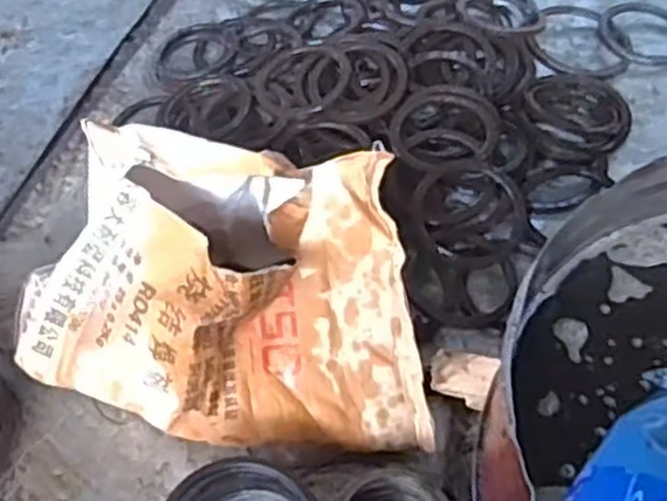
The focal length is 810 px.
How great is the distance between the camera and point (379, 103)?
1186mm

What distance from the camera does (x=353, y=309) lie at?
3.062ft

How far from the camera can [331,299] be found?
93.2cm

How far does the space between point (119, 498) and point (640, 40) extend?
3.360 feet

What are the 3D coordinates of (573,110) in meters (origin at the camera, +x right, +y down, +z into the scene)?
(0.352, -0.208, 1.204)

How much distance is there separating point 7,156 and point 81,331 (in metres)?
0.458

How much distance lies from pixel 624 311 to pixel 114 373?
53.2 centimetres

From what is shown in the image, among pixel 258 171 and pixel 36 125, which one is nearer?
pixel 258 171

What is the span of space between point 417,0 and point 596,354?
0.805 meters

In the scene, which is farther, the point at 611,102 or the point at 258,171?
the point at 611,102

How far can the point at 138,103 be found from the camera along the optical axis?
125.4 centimetres

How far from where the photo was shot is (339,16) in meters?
1.330

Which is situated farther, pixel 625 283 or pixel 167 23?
pixel 167 23

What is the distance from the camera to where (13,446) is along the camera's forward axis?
3.073ft

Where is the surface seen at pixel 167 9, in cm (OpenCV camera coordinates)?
(-29.1, -42.2, 137.2)

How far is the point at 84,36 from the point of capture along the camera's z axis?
1.385 m

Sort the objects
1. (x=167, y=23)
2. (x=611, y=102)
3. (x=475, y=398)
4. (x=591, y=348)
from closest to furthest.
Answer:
(x=591, y=348), (x=475, y=398), (x=611, y=102), (x=167, y=23)

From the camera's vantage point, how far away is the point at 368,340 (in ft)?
3.053

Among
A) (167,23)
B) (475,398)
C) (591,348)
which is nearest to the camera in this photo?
(591,348)

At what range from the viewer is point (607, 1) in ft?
4.512

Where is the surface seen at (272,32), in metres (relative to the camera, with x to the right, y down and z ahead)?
(-0.102, -0.360, 1.301)

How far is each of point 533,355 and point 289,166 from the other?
1.259 ft

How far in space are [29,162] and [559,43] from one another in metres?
0.868
